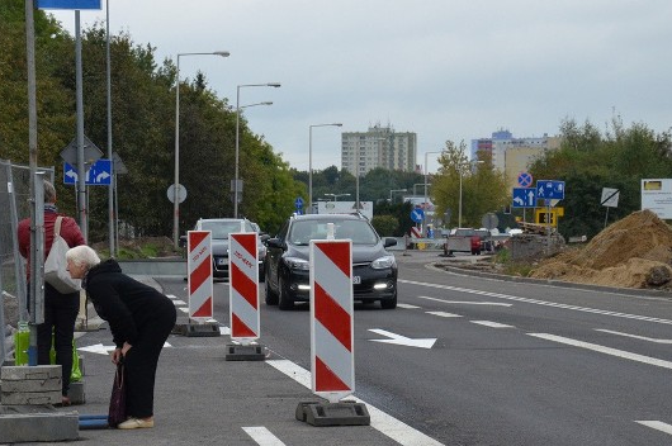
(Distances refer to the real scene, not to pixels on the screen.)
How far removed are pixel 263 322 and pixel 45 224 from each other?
1009 centimetres

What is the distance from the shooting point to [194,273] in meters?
19.5

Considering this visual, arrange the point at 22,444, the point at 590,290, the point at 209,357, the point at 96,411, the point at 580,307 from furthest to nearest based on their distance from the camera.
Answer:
the point at 590,290 → the point at 580,307 → the point at 209,357 → the point at 96,411 → the point at 22,444

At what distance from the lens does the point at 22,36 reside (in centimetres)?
6612

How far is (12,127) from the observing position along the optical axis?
55.4 meters

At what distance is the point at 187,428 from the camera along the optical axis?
34.7ft

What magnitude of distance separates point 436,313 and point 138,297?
538 inches

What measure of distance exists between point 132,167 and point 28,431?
58837 mm

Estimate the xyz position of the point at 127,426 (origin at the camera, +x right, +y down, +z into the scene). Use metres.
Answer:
(-1.50, 1.47, 10.52)

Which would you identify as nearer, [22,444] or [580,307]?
[22,444]

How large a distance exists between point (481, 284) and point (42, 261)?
28751mm

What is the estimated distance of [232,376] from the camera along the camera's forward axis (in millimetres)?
14341

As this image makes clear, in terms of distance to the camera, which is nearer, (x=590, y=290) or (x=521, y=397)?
(x=521, y=397)

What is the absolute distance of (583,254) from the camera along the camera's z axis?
152 feet

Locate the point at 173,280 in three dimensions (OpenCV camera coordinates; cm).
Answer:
(-466, 165, 4180)

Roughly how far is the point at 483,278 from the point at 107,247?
14.9 metres

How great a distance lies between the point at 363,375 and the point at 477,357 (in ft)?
7.09

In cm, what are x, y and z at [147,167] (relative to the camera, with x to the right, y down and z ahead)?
(-959, -281, 7437)

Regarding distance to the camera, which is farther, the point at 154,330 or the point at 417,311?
the point at 417,311

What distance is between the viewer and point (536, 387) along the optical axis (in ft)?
42.9

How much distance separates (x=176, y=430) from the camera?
414 inches

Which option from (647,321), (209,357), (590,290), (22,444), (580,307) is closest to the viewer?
(22,444)

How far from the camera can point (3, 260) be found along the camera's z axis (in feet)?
40.5
